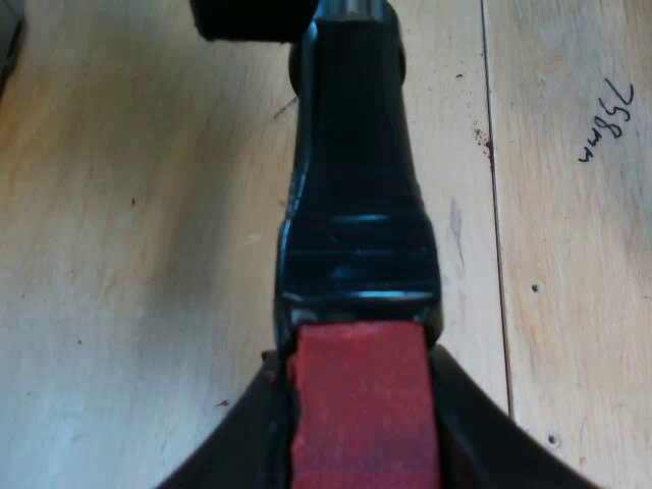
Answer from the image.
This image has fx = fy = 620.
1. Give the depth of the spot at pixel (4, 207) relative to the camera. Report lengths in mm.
277
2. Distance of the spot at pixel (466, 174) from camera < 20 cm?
no
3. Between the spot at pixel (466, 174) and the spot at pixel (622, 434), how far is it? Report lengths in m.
0.140
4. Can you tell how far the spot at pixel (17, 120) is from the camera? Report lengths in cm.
29.7
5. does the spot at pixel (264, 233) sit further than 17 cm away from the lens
yes
